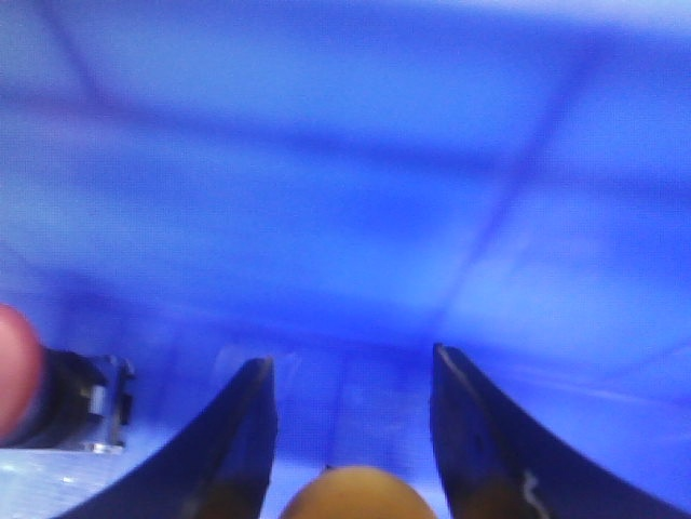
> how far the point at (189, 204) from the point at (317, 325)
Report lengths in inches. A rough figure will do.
3 in
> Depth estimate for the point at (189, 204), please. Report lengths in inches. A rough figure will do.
5 in
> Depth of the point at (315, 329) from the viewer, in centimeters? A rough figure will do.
19 cm
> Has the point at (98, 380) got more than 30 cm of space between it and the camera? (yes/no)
No
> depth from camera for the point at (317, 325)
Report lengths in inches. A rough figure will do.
7 in
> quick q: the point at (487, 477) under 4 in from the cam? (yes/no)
Yes
